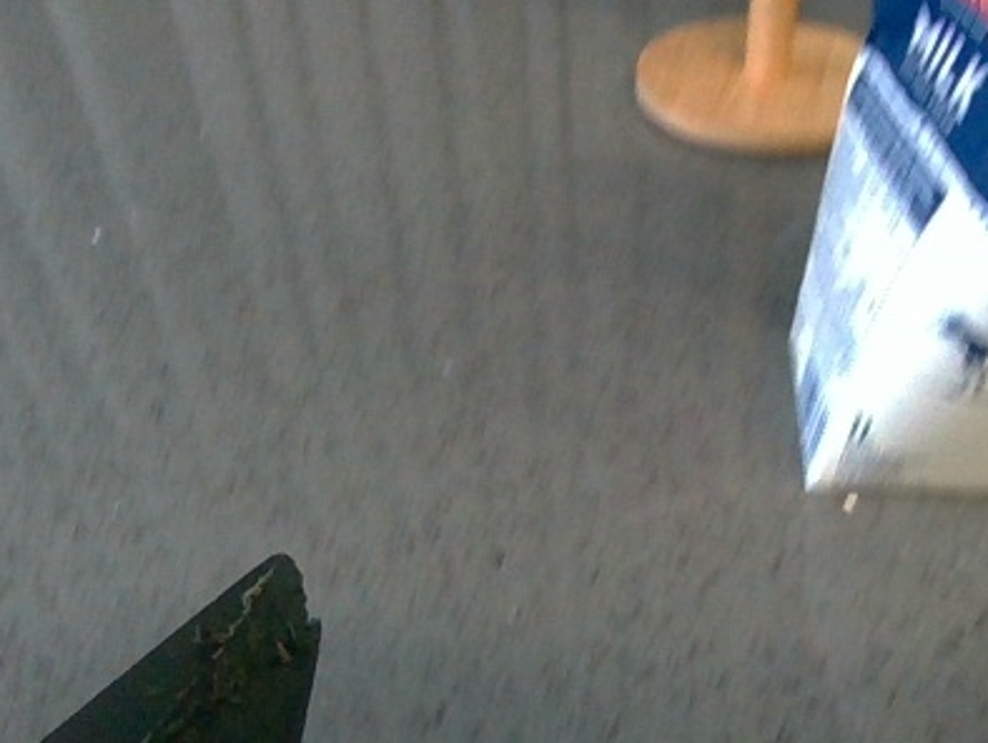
my fingertips and the milk carton located at (956,320), less than 70 mm apart?
(1) Yes
(2) No
(2) No
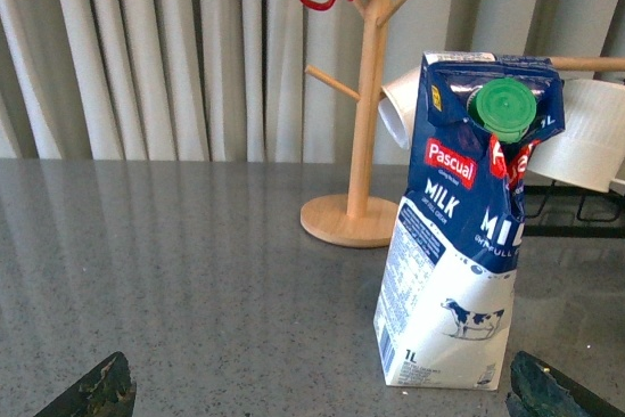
my fingertips and the milk carton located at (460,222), less than 320 mm apart?
(1) No
(2) Yes
(2) Yes
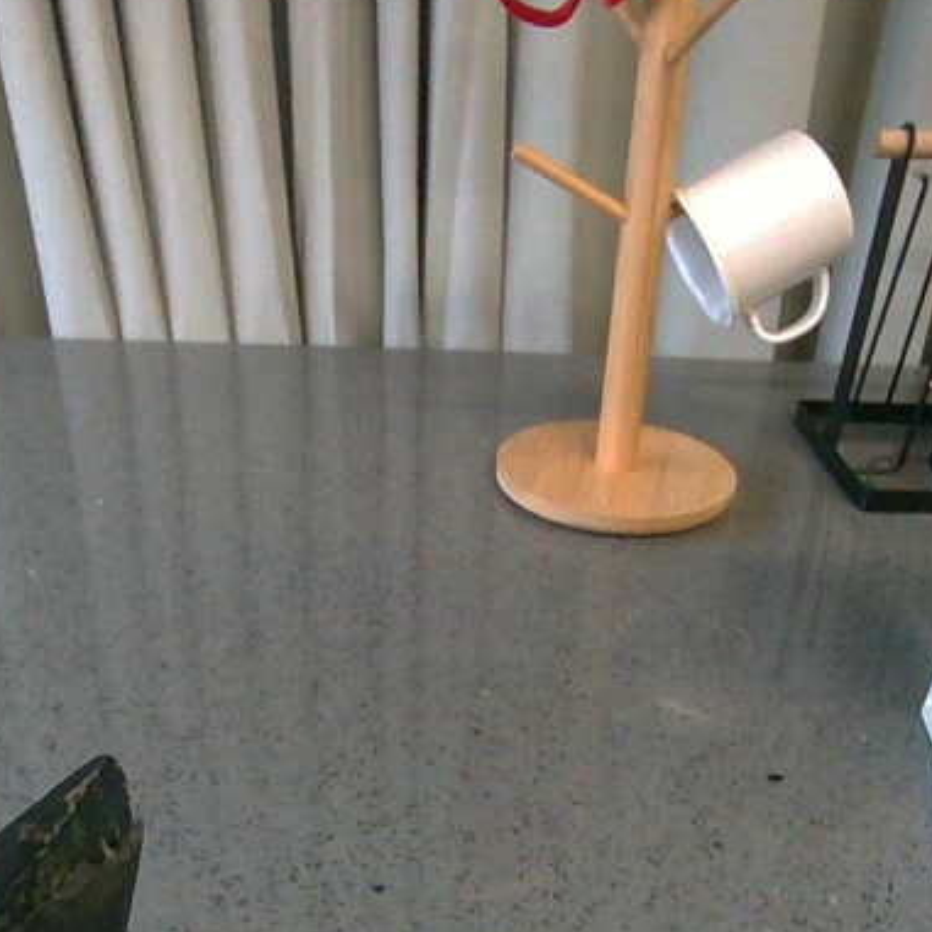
my fingertips and the small white cup, less than 600 mm apart?
(1) Yes
(2) No
(1) Yes
